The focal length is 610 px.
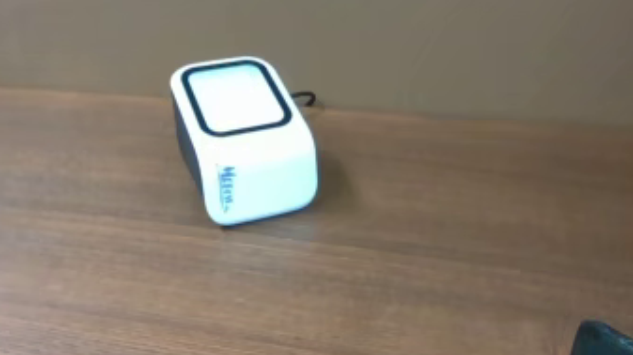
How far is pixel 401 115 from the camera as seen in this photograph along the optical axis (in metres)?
0.620

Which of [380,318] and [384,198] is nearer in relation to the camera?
[380,318]

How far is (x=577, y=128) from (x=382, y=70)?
0.634ft

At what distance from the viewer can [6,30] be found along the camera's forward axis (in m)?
0.647

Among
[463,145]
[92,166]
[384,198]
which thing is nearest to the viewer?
[384,198]

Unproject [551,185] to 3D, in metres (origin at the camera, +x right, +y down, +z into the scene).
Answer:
(0.190, 0.005, 0.510)

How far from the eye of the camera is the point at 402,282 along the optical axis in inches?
15.85

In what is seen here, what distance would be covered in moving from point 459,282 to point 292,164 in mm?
141

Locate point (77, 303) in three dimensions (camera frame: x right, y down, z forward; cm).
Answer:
(-14.9, 7.8, 37.6)

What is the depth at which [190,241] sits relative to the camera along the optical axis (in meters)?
0.435

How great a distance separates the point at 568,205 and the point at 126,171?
35.9 cm

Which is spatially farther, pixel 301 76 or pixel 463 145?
pixel 301 76

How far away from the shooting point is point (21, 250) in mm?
420

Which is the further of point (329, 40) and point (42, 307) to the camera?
point (329, 40)

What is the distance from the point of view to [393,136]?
58.2 cm

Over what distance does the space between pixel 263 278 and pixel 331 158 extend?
0.171m

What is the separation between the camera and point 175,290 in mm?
389

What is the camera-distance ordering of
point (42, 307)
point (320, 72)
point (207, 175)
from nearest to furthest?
1. point (42, 307)
2. point (207, 175)
3. point (320, 72)

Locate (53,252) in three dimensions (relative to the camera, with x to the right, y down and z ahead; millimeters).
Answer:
(-184, 52, 418)

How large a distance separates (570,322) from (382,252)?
12.1 centimetres

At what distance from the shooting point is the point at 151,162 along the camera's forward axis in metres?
0.534

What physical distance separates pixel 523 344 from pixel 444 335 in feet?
0.142

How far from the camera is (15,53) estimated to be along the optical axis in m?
0.660
